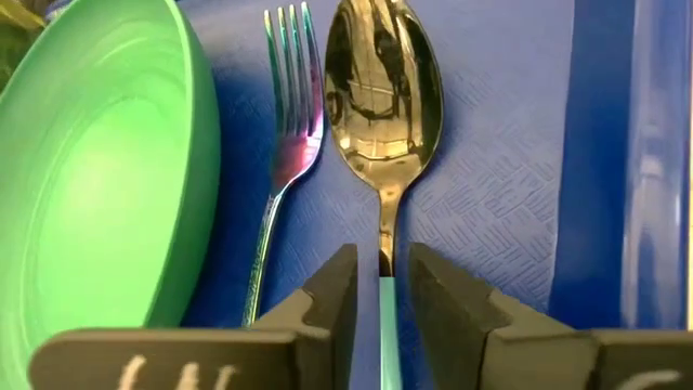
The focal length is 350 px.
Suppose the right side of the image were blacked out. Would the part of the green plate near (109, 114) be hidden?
no
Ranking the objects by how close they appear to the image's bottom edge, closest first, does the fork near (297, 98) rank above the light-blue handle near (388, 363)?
no
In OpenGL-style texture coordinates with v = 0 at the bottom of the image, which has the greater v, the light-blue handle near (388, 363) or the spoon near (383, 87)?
the spoon
